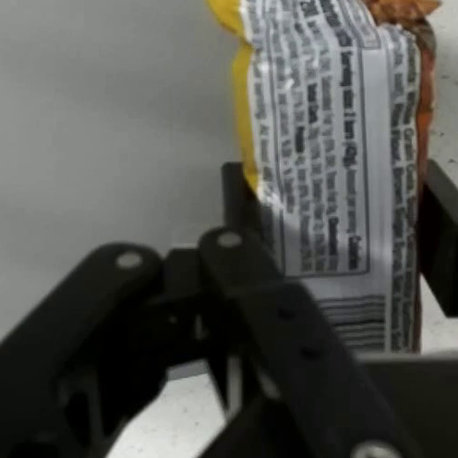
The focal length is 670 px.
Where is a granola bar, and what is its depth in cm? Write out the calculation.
Pixel: (327, 84)
Edges: (240, 151), (428, 157)
Span in the image = sqrt((428 - 240)^2 + (157 - 151)^2) = 188 px
True span ≈ 4.0 cm
Distance = focal length * true span / span in the image = 670 * 4.0 / 188 = 14.3 cm
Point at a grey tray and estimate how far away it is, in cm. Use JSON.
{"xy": [0, 48], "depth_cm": 23.1}
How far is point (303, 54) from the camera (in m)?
0.13
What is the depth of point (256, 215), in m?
0.15
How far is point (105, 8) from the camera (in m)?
0.23
